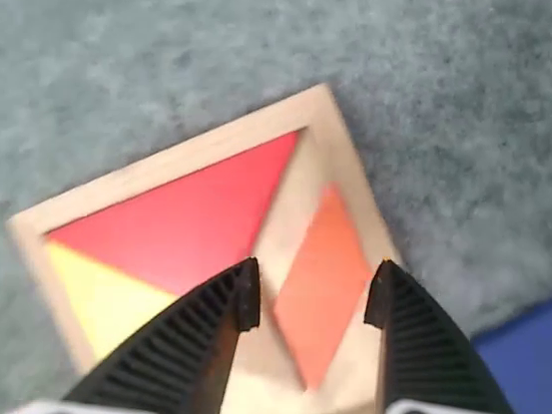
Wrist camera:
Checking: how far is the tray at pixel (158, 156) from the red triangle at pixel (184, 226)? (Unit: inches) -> 1.1 inches
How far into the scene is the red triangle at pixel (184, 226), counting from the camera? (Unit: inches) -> 6.4 inches
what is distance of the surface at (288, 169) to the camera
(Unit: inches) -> 6.2 inches
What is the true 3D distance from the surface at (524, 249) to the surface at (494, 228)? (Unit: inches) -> 0.5 inches
